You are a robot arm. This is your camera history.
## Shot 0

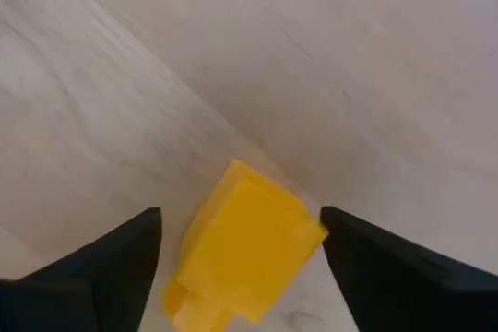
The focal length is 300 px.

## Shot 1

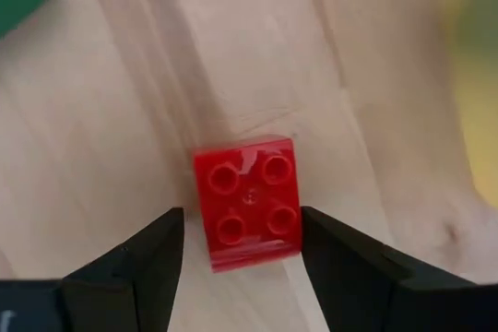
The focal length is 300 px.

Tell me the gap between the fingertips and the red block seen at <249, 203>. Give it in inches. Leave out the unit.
0.6
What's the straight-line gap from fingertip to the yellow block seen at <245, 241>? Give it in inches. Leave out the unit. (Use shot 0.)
0.8
